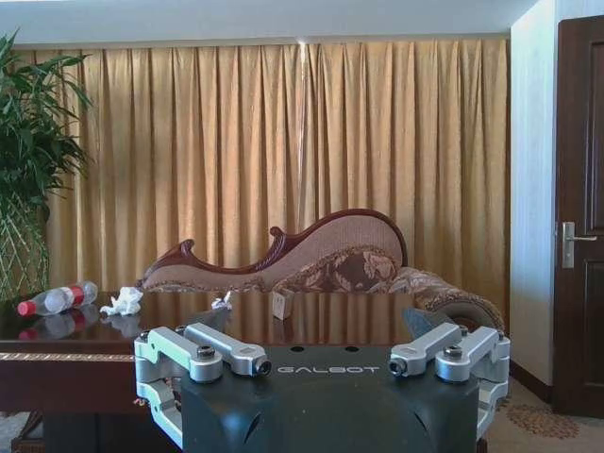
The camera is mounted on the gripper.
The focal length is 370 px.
Prompt: Which is farther from the spot the photo was taken from, point (60, 60) or the bottle at (57, 298)?
Response: point (60, 60)

Prompt: Give an estimate of the distance between the wad at (124, 302) and point (120, 65). I need it in m.
Response: roughly 2.63 m

Prompt: What is the depth value of the wad at (124, 302)? I need it in m.
Response: roughly 0.90 m

